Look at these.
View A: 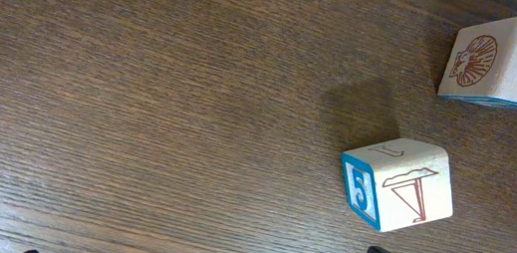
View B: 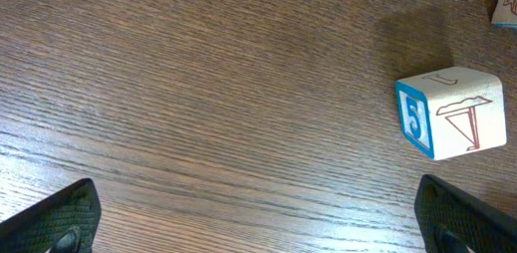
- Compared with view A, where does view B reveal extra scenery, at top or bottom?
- Bottom.
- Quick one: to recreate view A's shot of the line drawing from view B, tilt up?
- Yes.
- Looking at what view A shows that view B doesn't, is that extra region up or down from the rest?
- Up.
